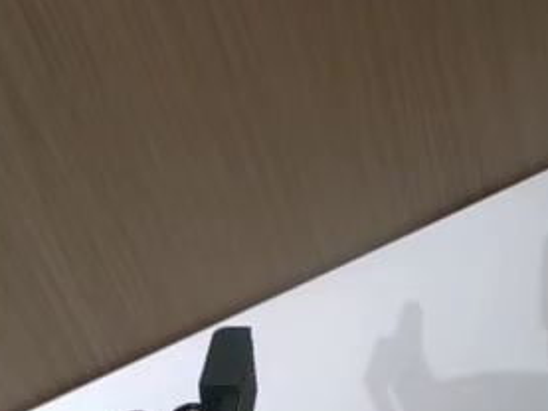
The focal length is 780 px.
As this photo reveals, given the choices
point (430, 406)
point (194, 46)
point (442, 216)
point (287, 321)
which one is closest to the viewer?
point (430, 406)

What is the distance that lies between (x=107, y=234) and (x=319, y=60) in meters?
0.13

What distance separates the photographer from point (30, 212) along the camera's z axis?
14.27 inches

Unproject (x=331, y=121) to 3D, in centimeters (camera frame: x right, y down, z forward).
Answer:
(3.0, -4.3, 39.3)

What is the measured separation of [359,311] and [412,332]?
0.03 meters

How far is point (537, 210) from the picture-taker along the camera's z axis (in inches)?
16.30

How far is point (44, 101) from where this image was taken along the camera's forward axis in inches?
13.57

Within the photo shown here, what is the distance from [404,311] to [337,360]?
4.2 cm

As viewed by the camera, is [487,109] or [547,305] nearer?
[547,305]

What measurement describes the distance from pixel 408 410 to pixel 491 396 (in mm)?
35

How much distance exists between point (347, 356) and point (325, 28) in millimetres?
156

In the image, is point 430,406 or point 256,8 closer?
point 430,406

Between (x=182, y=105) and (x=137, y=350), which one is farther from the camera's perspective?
(x=137, y=350)

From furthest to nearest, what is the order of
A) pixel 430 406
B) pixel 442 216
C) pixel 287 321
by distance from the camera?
pixel 442 216
pixel 287 321
pixel 430 406

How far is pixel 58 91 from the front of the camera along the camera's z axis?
0.34 metres

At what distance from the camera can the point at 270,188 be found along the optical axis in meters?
0.40

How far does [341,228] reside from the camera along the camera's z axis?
0.42 m

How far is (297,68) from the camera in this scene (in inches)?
14.80

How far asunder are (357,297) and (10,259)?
16.3 cm

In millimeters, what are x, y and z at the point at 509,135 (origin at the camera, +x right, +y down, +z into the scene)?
(135, -40, 434)

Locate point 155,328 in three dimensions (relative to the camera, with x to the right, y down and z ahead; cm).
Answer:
(-5.9, 6.2, 40.8)

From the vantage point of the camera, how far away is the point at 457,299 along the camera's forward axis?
1.225 ft

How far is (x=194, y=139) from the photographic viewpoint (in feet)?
1.23
